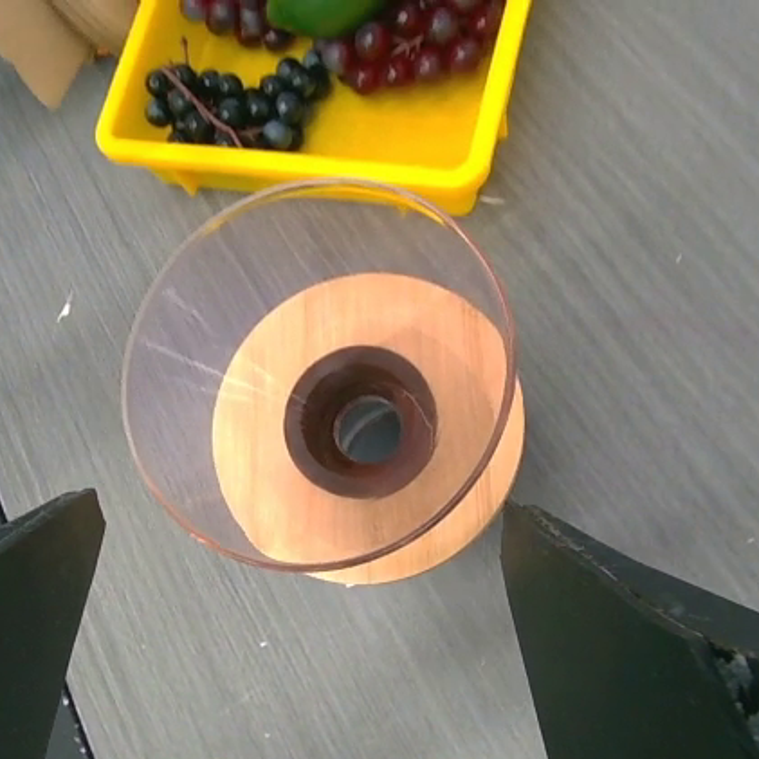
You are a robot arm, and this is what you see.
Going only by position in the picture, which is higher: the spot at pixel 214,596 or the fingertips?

the fingertips

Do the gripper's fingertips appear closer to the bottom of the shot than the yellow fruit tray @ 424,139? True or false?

true

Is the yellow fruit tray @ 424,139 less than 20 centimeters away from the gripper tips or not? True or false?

false

